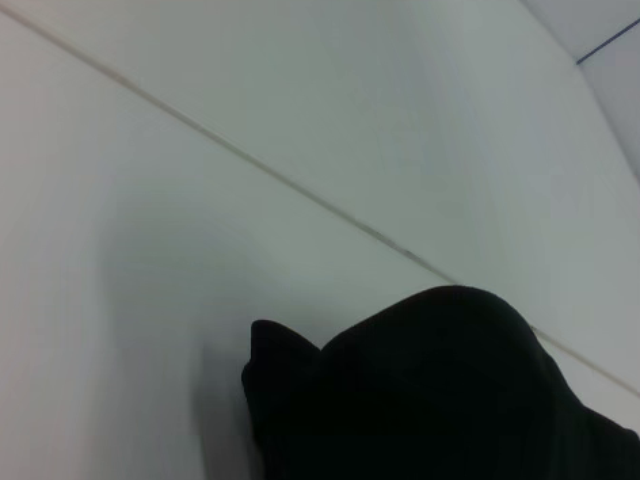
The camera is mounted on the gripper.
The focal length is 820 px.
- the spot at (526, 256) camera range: 501 mm
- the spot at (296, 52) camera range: 405 mm
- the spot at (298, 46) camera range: 412 mm
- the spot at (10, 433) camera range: 179 mm
